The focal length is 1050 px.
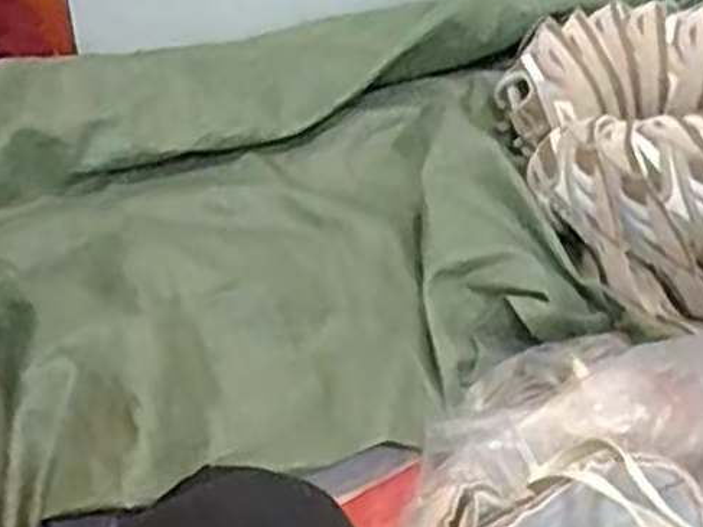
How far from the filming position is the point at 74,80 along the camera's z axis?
3.692ft

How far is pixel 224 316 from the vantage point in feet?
3.281

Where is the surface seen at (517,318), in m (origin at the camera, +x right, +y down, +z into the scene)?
(0.154, 0.051, 0.973)

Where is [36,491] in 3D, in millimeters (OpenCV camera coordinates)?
(-262, 190, 882)

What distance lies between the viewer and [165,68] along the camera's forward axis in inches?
45.39

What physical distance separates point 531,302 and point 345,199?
0.276 metres

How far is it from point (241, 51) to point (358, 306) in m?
0.367

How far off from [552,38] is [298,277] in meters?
0.402

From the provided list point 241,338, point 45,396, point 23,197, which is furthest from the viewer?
point 23,197

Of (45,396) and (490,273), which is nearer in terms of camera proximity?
(45,396)

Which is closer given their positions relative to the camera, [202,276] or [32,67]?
[202,276]

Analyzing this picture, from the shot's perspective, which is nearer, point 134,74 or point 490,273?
point 490,273

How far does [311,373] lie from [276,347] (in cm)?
4.2

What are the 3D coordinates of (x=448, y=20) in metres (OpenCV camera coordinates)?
(0.112, -0.280, 1.213)

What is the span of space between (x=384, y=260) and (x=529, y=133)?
0.224m

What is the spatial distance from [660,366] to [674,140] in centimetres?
26.7

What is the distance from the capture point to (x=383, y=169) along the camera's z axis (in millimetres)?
1184

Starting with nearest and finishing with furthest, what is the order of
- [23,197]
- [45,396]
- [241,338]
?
[45,396], [241,338], [23,197]

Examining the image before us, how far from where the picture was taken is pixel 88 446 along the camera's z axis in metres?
0.883

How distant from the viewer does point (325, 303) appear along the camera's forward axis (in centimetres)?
103.2

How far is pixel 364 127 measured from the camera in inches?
47.54

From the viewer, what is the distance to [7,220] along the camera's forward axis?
1.069m

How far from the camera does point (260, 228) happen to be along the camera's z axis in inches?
42.64
